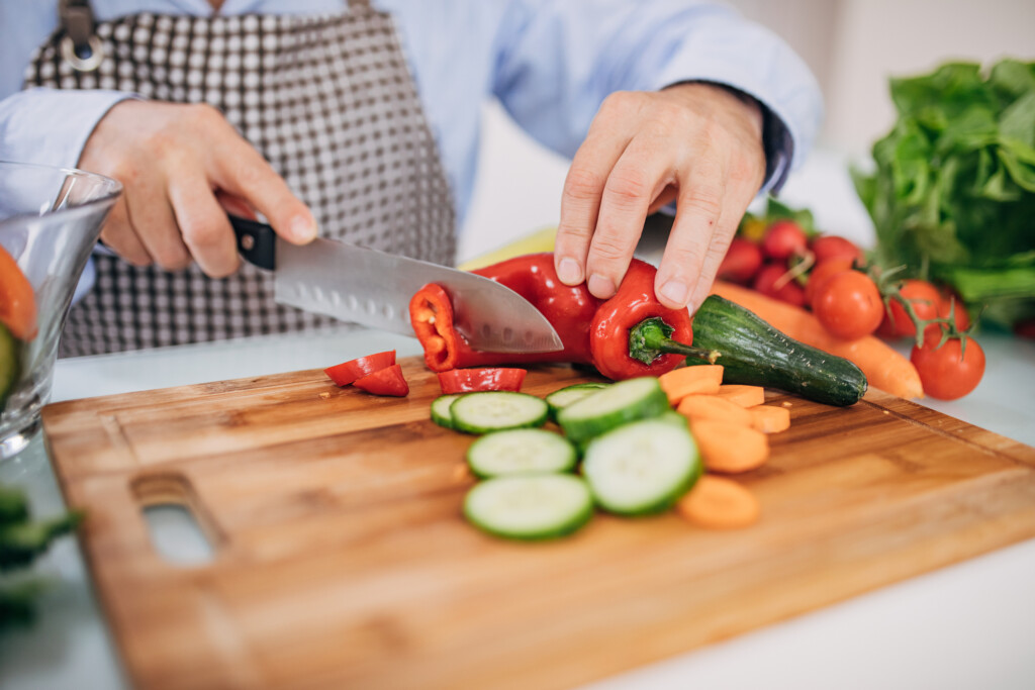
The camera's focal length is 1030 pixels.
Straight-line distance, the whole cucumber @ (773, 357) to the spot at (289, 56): 351 mm.
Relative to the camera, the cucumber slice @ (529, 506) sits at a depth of 369 mm.
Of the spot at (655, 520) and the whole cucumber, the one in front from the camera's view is the spot at (655, 520).
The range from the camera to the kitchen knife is 525 mm.
